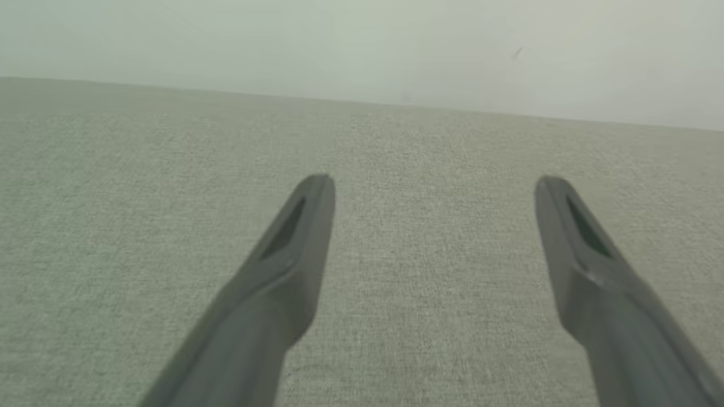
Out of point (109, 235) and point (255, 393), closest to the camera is point (255, 393).
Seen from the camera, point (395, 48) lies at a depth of fifty-five centimetres.
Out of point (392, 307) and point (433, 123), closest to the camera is point (392, 307).
